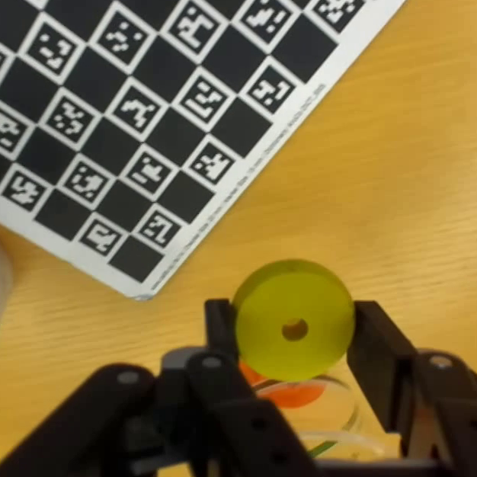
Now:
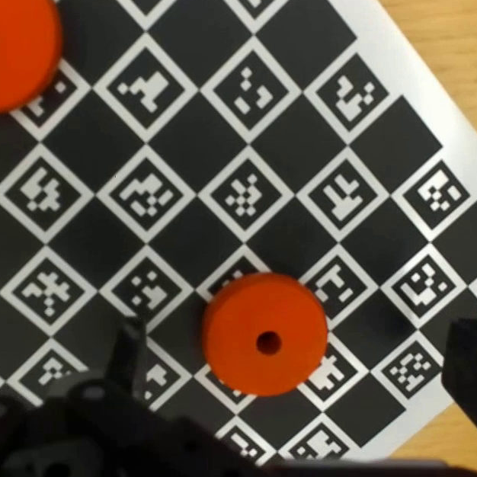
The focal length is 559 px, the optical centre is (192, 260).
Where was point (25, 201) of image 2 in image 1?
out of view
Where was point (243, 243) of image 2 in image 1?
out of view
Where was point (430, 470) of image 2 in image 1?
on the gripper
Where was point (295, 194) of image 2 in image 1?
out of view
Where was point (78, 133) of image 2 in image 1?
out of view
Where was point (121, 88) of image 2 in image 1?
out of view
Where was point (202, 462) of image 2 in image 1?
on the gripper
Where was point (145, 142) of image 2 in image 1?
out of view
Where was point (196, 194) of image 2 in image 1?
out of view
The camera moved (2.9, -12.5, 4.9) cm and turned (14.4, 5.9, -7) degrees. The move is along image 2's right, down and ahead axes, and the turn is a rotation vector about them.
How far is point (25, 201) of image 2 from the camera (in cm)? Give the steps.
In image 1: out of view, so can't triangulate
Estimated depth ~ 15.3 cm
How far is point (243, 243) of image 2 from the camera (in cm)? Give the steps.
In image 1: out of view, so can't triangulate
Estimated depth ~ 16.2 cm
